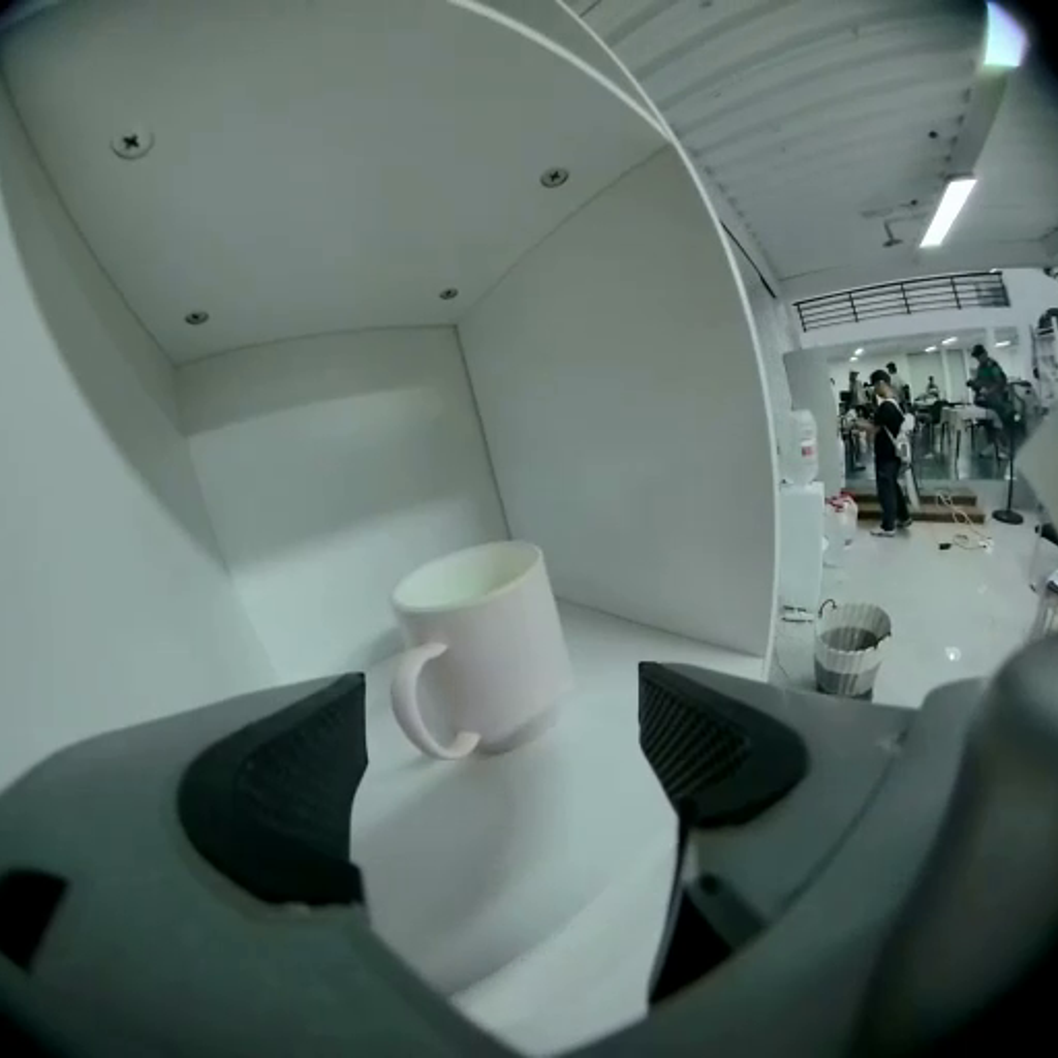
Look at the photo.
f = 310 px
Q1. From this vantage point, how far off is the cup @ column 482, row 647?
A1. Approx. 0.126 m

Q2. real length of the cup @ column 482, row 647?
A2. Approx. 0.110 m

